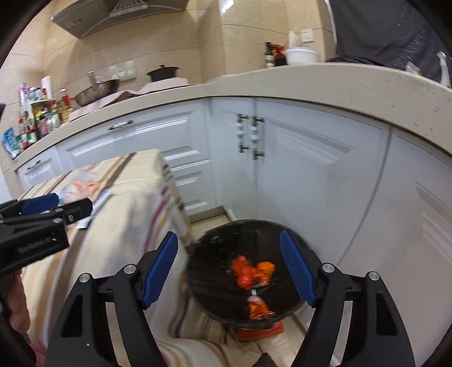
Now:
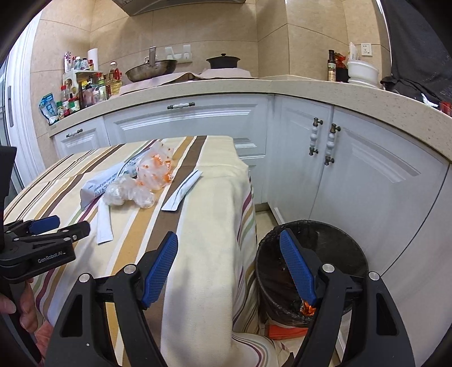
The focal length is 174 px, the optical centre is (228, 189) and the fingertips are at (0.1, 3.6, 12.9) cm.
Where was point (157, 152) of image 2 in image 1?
[79, 178]
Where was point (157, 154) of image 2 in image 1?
[78, 180]
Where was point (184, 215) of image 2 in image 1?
[90, 231]
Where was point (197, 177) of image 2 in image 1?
[107, 195]
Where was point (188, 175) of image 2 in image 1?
[101, 195]
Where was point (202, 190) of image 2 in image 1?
[108, 207]
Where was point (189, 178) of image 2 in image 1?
[101, 197]
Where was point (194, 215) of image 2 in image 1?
[96, 231]
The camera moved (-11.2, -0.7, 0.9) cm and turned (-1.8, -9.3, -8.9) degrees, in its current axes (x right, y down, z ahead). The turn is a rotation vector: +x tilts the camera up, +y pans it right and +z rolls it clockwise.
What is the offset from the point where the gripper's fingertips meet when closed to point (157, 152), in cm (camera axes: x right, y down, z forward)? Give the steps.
Match in image 1: (79, 178)
Lens distortion: too large to triangulate
Estimated depth ≈ 27.6 cm
Right of the camera ≈ -12.2 cm
Down from the camera ≈ -6.5 cm
Offset = (right, down, depth) - fingertips = (-12.2, -6.5, 27.6) - (0.1, 3.6, 12.9) = (-12.3, -10.1, 14.7) cm
Would closing now pinch that exact spot? no
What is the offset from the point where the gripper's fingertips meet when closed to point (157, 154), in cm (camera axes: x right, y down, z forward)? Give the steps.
Match in image 1: (78, 180)
Lens distortion: too large to triangulate
Estimated depth ≈ 25.0 cm
Right of the camera ≈ -11.0 cm
Down from the camera ≈ -5.5 cm
Offset = (right, down, depth) - fingertips = (-11.0, -5.5, 25.0) - (0.1, 3.6, 12.9) = (-11.1, -9.1, 12.1) cm
Would closing now pinch that exact spot? no
